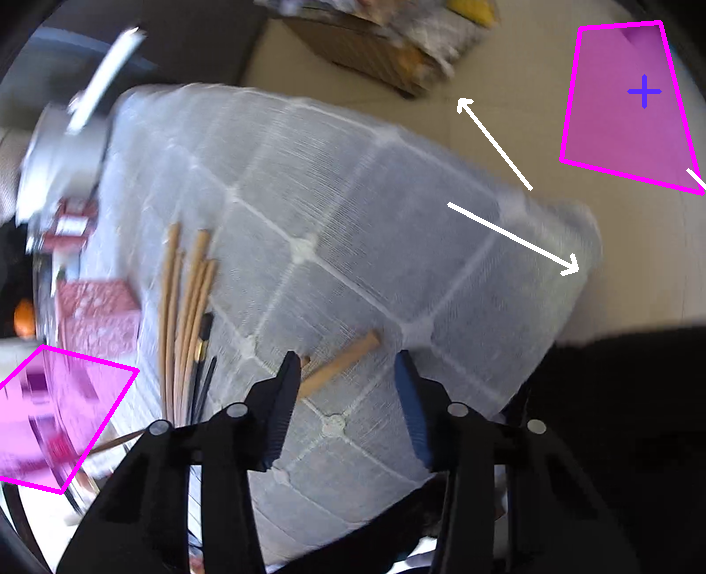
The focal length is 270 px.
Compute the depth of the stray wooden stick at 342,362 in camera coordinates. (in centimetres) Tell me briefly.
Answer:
Approximately 13.4cm.
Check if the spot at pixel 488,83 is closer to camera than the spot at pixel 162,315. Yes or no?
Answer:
no
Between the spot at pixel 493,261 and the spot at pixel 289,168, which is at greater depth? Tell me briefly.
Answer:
The spot at pixel 289,168 is further.
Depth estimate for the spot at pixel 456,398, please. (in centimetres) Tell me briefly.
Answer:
Around 11.2cm.
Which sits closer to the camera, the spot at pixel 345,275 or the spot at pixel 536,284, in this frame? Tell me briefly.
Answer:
Going with the spot at pixel 536,284.
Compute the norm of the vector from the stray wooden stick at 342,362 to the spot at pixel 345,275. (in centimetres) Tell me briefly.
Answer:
It comes to 4.4cm.
